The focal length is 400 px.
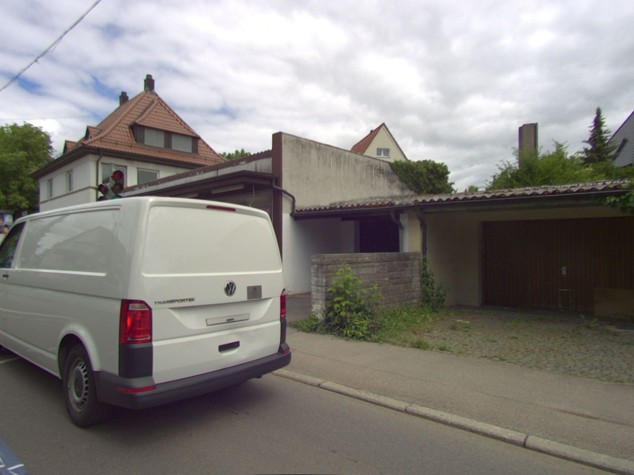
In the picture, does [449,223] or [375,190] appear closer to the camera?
[449,223]

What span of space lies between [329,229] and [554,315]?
317 inches

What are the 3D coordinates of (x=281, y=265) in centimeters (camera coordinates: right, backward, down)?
(-25, -277, 19)

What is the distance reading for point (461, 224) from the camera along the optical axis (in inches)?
403

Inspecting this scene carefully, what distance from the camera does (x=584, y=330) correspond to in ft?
26.9

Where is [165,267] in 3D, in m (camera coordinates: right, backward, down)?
(-0.99, -2.52, 0.19)

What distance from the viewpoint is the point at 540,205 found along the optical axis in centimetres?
729

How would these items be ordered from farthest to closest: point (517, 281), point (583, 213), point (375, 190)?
point (375, 190) → point (517, 281) → point (583, 213)

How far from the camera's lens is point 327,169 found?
487 inches

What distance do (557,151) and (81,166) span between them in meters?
24.9

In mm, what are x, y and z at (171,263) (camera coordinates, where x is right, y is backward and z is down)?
(-928, -2467, 158)

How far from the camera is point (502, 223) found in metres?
9.67

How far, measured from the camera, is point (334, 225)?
3.56 meters

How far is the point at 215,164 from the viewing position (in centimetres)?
2788

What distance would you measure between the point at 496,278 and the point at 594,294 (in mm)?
1977

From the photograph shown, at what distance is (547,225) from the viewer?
29.8 ft

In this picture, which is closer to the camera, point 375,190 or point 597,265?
point 597,265

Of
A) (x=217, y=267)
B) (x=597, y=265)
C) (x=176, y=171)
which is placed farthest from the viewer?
(x=176, y=171)

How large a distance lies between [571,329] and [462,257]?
2818mm

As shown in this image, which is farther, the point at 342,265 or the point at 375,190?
the point at 375,190

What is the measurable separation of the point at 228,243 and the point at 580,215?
23.4ft

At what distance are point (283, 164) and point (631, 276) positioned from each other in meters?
8.27

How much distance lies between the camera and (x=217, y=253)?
241 cm
